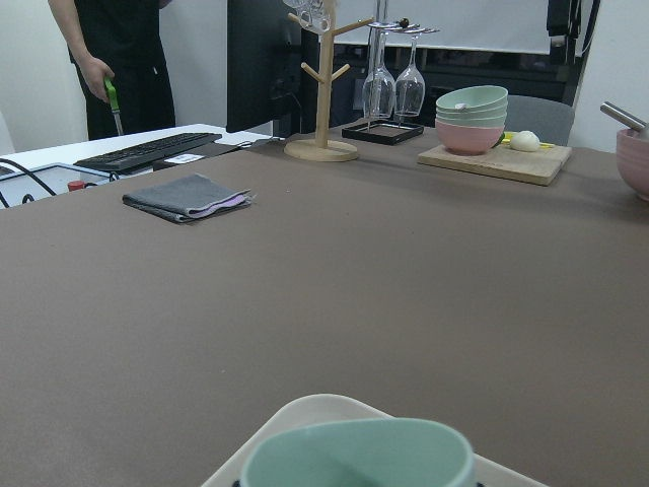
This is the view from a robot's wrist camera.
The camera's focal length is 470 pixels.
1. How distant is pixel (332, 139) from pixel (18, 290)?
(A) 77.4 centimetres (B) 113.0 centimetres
(A)
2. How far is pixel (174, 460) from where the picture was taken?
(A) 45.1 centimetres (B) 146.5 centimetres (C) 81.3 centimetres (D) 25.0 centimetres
(D)
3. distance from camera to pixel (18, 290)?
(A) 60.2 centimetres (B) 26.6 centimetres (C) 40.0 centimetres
(C)
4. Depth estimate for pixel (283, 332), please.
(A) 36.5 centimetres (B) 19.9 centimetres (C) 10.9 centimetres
(A)
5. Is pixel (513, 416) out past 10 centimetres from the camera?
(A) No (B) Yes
(B)
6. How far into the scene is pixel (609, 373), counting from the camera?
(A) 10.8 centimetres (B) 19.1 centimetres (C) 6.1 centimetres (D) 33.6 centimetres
(D)
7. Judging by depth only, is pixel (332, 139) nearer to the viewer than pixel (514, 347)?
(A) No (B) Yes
(A)
